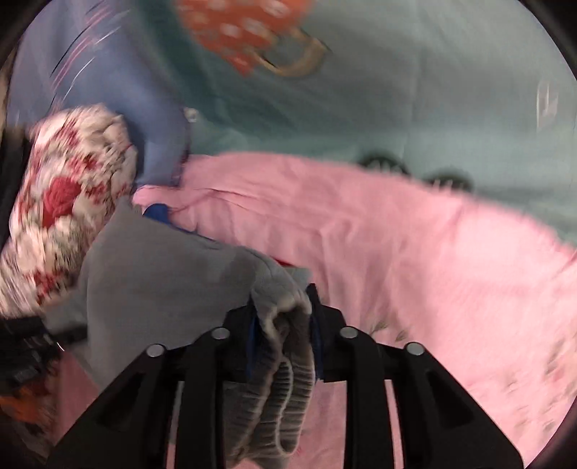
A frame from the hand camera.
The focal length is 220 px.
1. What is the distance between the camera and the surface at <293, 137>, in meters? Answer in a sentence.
The depth of the surface at <293, 137> is 0.274 meters.
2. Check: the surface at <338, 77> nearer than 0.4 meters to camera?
yes
